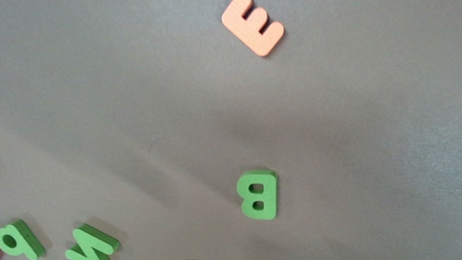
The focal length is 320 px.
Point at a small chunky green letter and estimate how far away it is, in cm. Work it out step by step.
Pixel: (19, 241)
Opposite edges: (6, 253), (32, 233)
Size in pixels = √((32 − 6)² + (253 − 233)²) = 33 px
Actual size ≈ 2.6 cm
Distance from the camera = focal length × actual size ÷ size in pixels = 320 × 2.6 ÷ 33 = 25.2 cm
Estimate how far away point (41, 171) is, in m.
0.219
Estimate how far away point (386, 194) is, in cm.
20.2
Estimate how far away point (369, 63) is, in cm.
17.8
